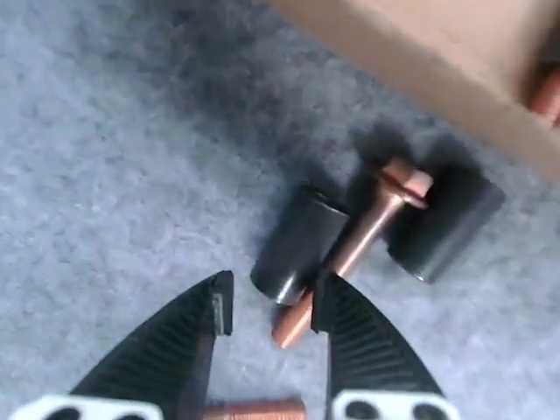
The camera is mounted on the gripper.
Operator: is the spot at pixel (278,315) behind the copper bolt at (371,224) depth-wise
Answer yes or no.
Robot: Yes.
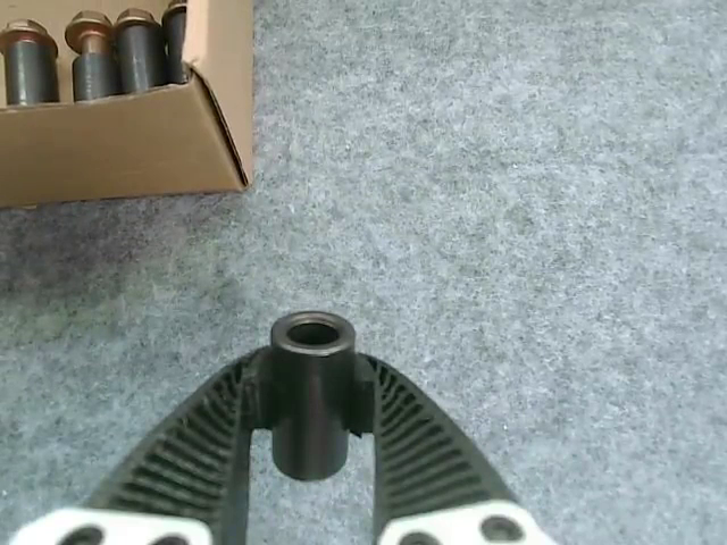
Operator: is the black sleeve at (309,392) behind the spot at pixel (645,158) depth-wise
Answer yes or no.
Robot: No.
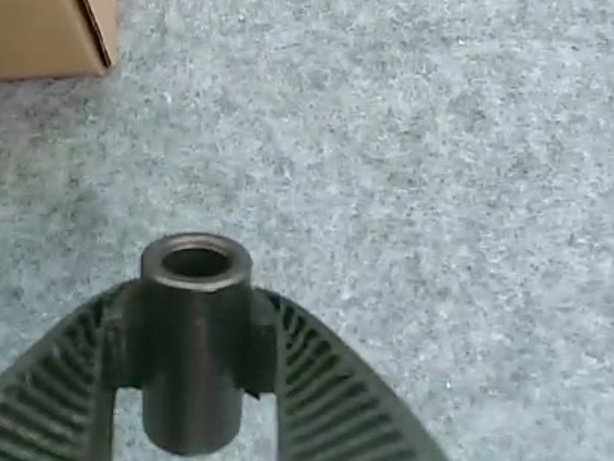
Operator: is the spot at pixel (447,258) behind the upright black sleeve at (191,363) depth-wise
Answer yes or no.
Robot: Yes.
